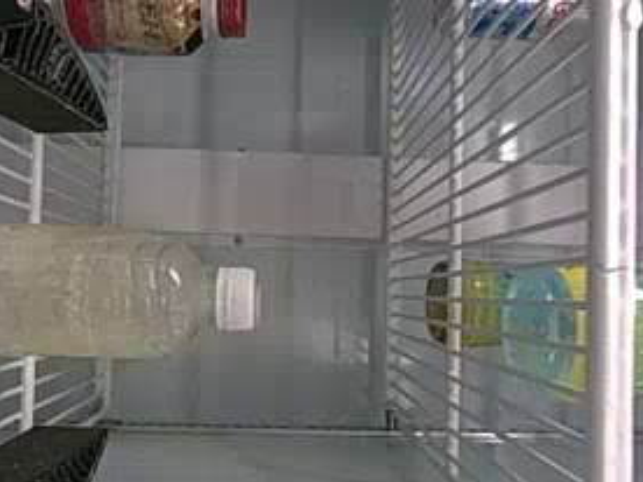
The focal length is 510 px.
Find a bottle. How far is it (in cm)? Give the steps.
Location: (8, 289)
Edges: (71, 356), (76, 228)
Apparent size = √((76 - 71)² + (356 - 228)²) = 128 px
True size ≈ 5.8 cm
Depth = focal length · true size / apparent size = 510 · 5.8 / 128 = 23.1 cm
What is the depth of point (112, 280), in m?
0.216
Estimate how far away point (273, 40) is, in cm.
52.7
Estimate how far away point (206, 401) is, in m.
0.522
